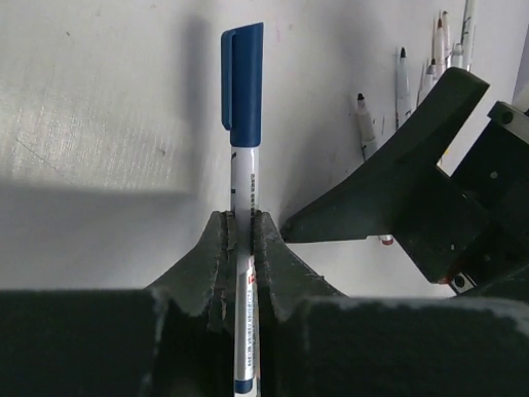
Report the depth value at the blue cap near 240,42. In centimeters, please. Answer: About 12.7 centimeters from the camera.
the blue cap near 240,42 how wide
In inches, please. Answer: I'd say 0.5 inches.
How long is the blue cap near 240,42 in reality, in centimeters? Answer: I'd guess 3.8 centimeters.
